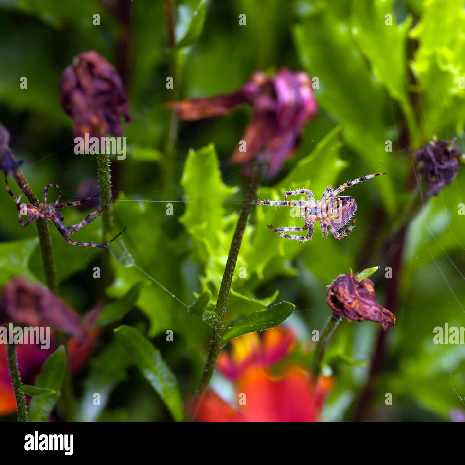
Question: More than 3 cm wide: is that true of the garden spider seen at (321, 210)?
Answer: No

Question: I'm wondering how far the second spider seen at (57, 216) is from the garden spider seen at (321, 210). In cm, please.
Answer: 6.4

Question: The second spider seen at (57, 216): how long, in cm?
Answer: 2.8

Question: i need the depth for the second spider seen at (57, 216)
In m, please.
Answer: 0.176

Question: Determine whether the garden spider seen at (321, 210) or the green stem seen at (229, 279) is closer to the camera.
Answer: green stem

